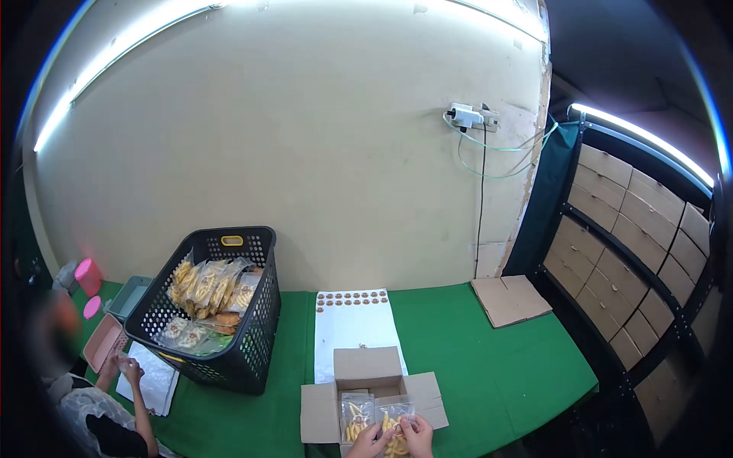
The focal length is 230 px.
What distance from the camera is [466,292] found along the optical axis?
3.481 ft

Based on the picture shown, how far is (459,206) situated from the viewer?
0.890m

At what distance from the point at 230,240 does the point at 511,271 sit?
141.9 centimetres

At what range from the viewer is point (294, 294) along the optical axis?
97.8cm

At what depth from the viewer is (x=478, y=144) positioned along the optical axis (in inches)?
28.46

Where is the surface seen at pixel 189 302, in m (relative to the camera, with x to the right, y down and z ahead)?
(-0.673, 0.261, 0.649)

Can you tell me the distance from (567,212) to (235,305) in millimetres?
1516

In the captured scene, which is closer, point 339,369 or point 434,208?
point 339,369

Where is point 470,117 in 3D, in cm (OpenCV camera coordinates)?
(32.5, -37.4, 64.8)

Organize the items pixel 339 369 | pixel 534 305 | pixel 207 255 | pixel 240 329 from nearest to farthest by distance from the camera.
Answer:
pixel 240 329 → pixel 339 369 → pixel 207 255 → pixel 534 305

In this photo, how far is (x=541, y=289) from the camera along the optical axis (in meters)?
1.022

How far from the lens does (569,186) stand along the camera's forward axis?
2.710 ft

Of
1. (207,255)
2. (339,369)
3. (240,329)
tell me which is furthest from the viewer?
(207,255)

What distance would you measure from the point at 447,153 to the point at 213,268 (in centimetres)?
94.0

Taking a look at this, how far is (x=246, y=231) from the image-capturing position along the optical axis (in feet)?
2.641

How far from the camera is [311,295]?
1000 millimetres

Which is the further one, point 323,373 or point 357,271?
point 357,271

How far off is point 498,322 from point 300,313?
85.6 centimetres

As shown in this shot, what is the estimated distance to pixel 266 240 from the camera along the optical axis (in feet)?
2.669

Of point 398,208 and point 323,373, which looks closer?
point 323,373

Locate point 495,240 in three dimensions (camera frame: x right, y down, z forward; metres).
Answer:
(0.616, 0.038, 1.035)

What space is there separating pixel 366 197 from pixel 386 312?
47.7 centimetres

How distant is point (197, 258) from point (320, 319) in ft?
1.903
